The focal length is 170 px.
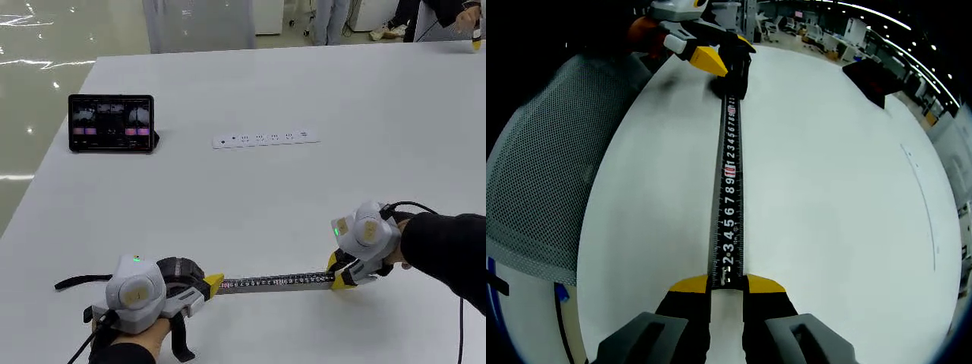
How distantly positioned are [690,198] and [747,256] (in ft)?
0.243

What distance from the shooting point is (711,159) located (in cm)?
17.7

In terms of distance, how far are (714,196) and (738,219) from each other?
33mm

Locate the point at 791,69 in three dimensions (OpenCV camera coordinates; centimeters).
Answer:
(14.4, -26.5, 30.5)

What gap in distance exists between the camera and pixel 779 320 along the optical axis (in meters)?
0.048

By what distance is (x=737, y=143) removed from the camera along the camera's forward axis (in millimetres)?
180

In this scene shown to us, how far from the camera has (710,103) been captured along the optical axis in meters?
0.227

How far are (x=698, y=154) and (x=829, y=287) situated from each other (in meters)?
0.193

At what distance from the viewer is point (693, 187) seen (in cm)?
16.1

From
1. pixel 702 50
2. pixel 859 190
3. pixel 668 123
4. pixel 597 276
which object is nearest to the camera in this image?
pixel 597 276

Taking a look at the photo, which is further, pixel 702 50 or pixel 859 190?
pixel 859 190

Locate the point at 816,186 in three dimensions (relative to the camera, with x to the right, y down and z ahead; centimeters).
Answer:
(9.5, 0.3, 16.3)

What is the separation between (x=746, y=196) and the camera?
0.514 feet

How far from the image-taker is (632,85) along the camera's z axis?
267 mm

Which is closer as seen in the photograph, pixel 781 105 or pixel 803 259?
pixel 803 259

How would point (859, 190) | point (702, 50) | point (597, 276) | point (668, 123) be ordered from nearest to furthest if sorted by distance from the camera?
point (597, 276) < point (702, 50) < point (859, 190) < point (668, 123)

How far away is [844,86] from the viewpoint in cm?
29.7

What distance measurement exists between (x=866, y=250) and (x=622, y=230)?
26.0 centimetres

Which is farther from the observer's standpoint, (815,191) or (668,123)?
(668,123)

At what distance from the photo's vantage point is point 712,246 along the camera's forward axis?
130 mm

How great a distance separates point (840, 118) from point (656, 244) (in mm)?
316

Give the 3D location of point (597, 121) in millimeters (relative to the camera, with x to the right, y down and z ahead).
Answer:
(-216, -106, 201)

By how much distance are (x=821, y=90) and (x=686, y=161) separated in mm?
299
